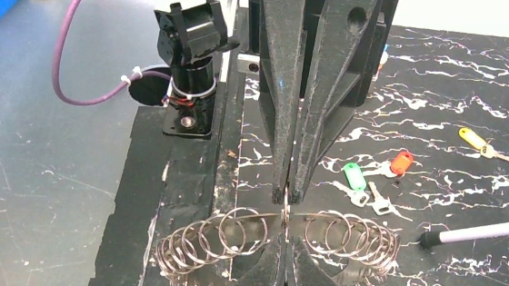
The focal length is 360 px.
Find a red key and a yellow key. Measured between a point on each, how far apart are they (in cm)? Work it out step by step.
Red key: at (404, 158), depth ~ 53.1 cm
Yellow key: at (465, 133), depth ~ 58.0 cm
Difference in the image plane ~ 12.5 cm
Depth difference = 58.0 - 53.1 = 4.9 cm
Straight-line distance = sqrt(difference in the image plane**2 + depth difference**2) = sqrt(12.5**2 + 4.9**2) = 13.4 cm
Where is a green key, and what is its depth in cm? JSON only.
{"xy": [352, 170], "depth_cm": 50.7}
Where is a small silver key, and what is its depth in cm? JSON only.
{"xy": [383, 205], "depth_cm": 48.3}
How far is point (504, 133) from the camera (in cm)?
59.4
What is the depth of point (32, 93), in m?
0.526
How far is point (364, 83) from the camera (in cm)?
18.9
